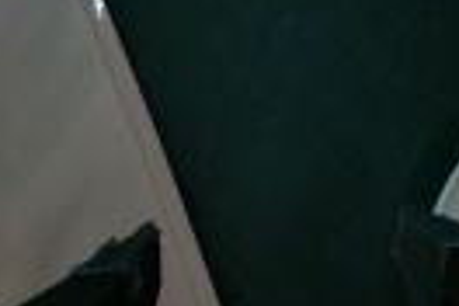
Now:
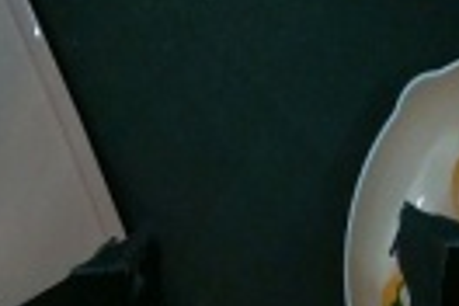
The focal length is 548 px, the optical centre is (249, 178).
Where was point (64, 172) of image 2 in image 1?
[137, 184]
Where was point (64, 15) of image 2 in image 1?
[141, 34]
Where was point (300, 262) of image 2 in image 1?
[367, 287]
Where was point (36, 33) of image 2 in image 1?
[116, 49]
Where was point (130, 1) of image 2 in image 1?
[206, 24]
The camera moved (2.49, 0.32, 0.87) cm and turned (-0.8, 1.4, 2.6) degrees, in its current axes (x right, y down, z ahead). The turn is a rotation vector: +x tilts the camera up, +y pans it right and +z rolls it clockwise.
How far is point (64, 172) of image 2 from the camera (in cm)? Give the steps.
Match in image 1: (137, 184)
Lens distortion: small
Without the rotation = (137, 184) rotated by (0.8, -1.4, -2.6) degrees = (123, 182)
Parallax in x = 123 - 64 = 59 px
Pixels from centre = 123 - 249 = -126 px
Depth = (focal length × move right - pixels from centre × move ahead) / parallax = (548 × 2.49 - (-126) × 0.87) / 59 = (1364.52 - (-109.62)) / 59 = 1474.14 / 59 = 25.0 cm
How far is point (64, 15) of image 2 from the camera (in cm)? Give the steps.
Match in image 1: (141, 34)
Lens distortion: small, but non-square pixels can throw off triangulation
Depth by eye ≈ 24.9 cm
